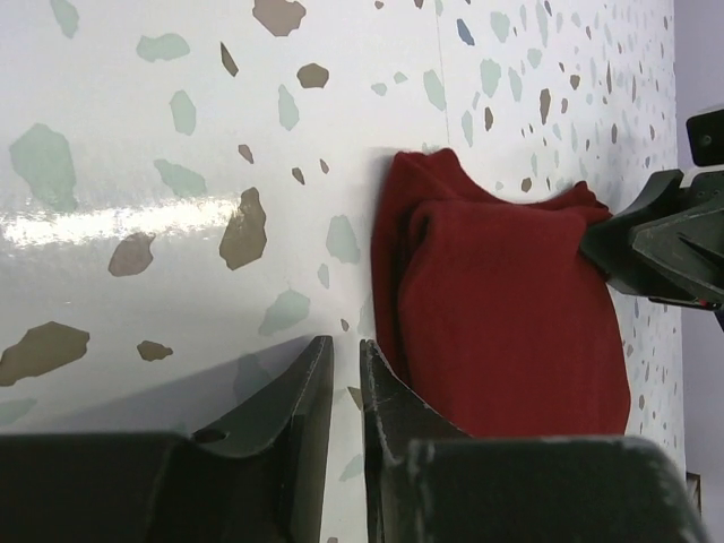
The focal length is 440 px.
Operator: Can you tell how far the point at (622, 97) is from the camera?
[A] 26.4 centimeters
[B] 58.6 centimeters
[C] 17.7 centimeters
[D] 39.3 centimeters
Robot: D
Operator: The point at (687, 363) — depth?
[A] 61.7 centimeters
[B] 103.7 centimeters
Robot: A
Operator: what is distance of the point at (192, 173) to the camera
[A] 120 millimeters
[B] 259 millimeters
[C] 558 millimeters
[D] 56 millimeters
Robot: A
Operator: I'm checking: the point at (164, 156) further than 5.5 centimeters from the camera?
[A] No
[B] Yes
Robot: B
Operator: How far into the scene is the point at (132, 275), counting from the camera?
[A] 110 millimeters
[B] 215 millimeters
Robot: A
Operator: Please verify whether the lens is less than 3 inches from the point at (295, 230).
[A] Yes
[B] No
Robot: B
